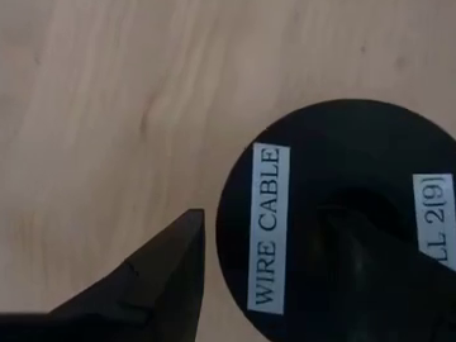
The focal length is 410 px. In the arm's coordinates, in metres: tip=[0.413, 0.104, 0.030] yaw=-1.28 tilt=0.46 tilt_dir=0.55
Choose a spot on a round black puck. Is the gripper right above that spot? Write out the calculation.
Round black puck: at (351, 141)
Spot straight below the gripper: (266, 229)
Gap right in the image ≈ 0.023 m
Gap up in the image ≈ 0.023 m
Image right, in the arm's axes = (cos(yaw), sin(yaw)) = (cos(-1.28), sin(-1.28)) = (0.287, -0.958)
Image up, in the arm's axes = (-sin(yaw), cos(yaw)) = (0.958, 0.287)
Move = gap right × image right + gap up × image up = 0.023 × (0.287, -0.958) + 0.023 × (0.958, 0.287) = (0.029, -0.015) m
Goal = tip + move = (0.413, 0.104) + (0.029, -0.015) = (0.442, 0.089) m
Distance to move = √(0.029² + (-0.015)²) = 0.033 m
Lined up (within 0.02 m)? 0.033 ≥ 0.02, so no
